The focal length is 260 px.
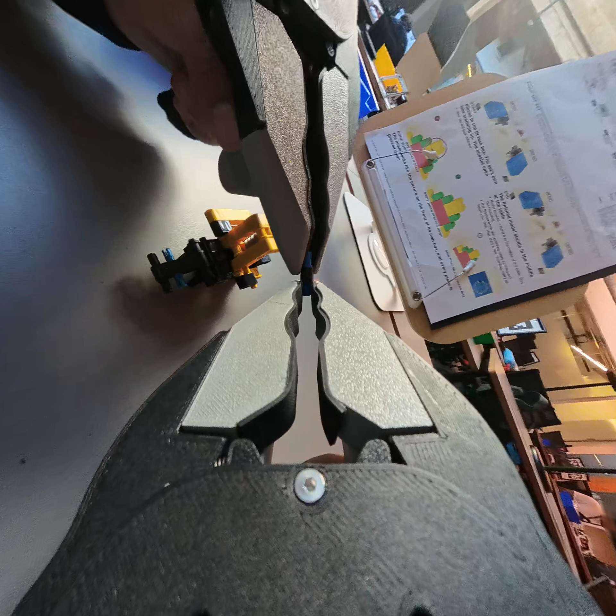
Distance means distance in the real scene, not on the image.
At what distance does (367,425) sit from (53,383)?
129mm

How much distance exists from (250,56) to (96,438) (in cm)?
16.5

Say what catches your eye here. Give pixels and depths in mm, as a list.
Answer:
- instruction sheet (500,200): 350 mm
- blue lego pin (307,266): 135 mm

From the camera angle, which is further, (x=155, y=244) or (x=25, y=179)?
(x=155, y=244)

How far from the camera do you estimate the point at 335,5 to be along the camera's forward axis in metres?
0.119

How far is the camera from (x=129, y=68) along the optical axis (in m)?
0.186

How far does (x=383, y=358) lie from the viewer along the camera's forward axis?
85 mm

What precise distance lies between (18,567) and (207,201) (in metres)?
0.210

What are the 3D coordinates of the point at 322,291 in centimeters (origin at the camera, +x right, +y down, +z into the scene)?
(0.7, -0.8, 12.1)

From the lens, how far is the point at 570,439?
4880mm

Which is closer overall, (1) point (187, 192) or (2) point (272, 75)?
(2) point (272, 75)

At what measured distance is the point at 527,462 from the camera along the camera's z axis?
136.3 centimetres

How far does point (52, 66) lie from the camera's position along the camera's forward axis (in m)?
0.146

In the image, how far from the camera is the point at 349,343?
0.091 metres

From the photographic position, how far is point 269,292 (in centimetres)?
23.1

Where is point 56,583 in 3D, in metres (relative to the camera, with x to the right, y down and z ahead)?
(-0.040, 0.044, 0.041)

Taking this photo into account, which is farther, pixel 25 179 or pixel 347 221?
pixel 347 221

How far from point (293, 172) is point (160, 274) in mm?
94
